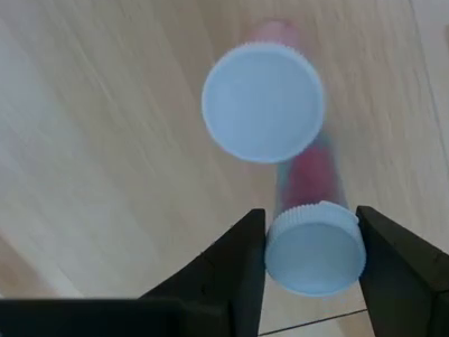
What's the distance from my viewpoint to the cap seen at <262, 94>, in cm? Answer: The cap seen at <262, 94> sits 7.5 cm from the camera.
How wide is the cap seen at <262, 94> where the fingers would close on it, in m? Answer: The width of the cap seen at <262, 94> is 0.026 m.
